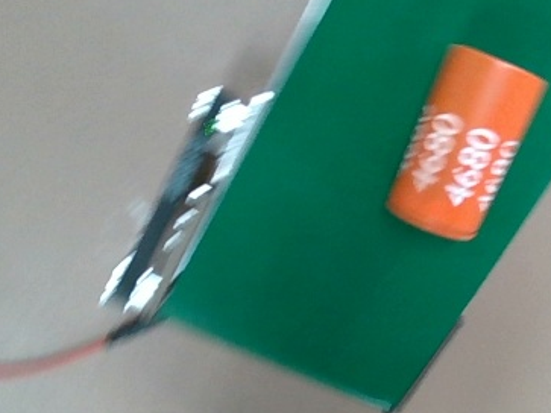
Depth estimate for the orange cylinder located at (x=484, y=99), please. 26.3 centimetres.
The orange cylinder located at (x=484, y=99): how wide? 4.7 centimetres.
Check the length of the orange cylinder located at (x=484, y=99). 8.4 centimetres.
